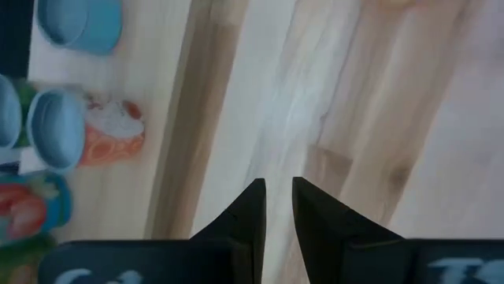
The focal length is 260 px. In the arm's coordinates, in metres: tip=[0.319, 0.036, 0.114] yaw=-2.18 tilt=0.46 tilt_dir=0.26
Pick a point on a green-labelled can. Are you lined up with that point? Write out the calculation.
Green-labelled can: at (18, 91)
Going straight down, the gripper lands at: (316, 158)
Gap right in the image ≈ -0.222 m
Gap up in the image ≈ 0.056 m
Image right, in the arm's axes = (cos(yaw), sin(yaw)) = (cos(-2.18), sin(-2.18)) = (-0.572, -0.820)
Image up, in the arm's axes = (-sin(yaw), cos(yaw)) = (0.820, -0.572)
Move = gap right · image right + gap up · image up = -0.222 · (-0.572, -0.820) + 0.056 · (0.820, -0.572) = (0.173, 0.150) m
Goal = tip + move = (0.319, 0.036) + (0.173, 0.150) = (0.492, 0.186) m
Length of the move = √(0.173² + 0.150²) = 0.229 m
Lined up (within 0.02 m)? 0.229 ≥ 0.02, so no
